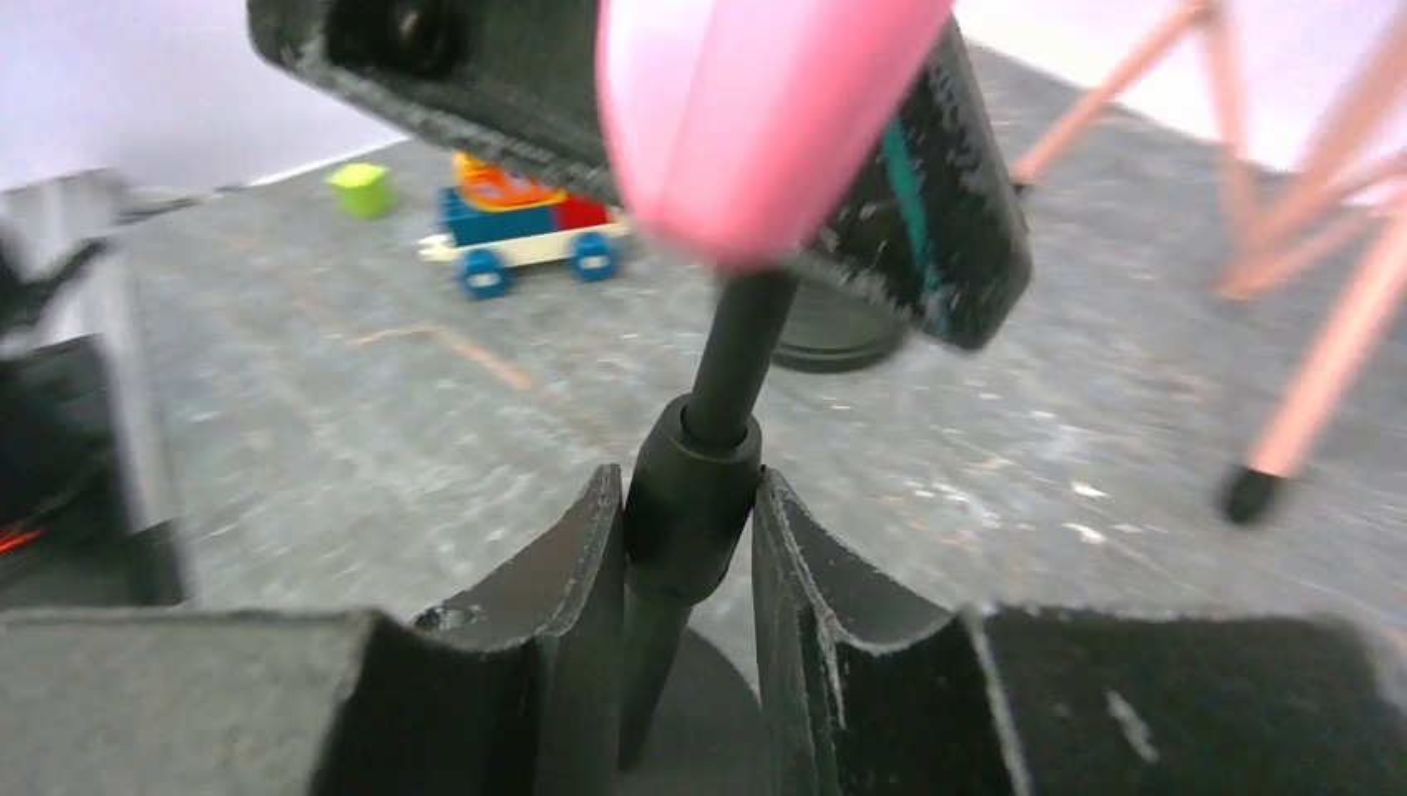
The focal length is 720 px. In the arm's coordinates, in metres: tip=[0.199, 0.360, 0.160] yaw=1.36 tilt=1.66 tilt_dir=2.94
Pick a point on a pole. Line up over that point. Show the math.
Pole: pixel (744, 357)
Going straight down, the gripper lands at: (688, 713)
Error right in the picture ≈ 0.007 m
Error up in the picture ≈ -0.010 m (as if seen from straight overhead; perspective puts the point's pixel above the landing spot)
Picture right, in the arm's axes = (cos(yaw), sin(yaw)) = (cos(1.36), sin(1.36)) = (0.209, 0.978)
Picture up, in the arm's axes = (-sin(yaw), cos(yaw)) = (-0.978, 0.209)
Move = error right * picture right + error up * picture up = 0.007 * (0.209, 0.978) + (-0.010) * (-0.978, 0.209) = (0.011, 0.005) m
Target = tip + move = (0.199, 0.360) + (0.011, 0.005) = (0.210, 0.365) m
Length of the move = sqrt(0.011^2 + 0.005^2) = 0.012 m
Lined up already (within 0.02 m)? 0.012 < 0.02, so yes
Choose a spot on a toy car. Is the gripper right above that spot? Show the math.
Toy car: pixel (515, 232)
Going straight down, the gripper lands at: (688, 713)
Error right in the picture ≈ -0.103 m
Error up in the picture ≈ 0.260 m
Picture right, in the arm's axes = (cos(yaw), sin(yaw)) = (cos(1.36), sin(1.36)) = (0.209, 0.978)
Picture up, in the arm's axes = (-sin(yaw), cos(yaw)) = (-0.978, 0.209)
Move = error right * picture right + error up * picture up = -0.103 * (0.209, 0.978) + 0.260 * (-0.978, 0.209) = (-0.276, -0.046) m
Target = tip + move = (0.199, 0.360) + (-0.276, -0.046) = (-0.077, 0.314) m
Length of the move = sqrt((-0.276)^2 + (-0.046)^2) = 0.280 m
Lined up (within 0.02 m)? 0.280 >= 0.02, so no
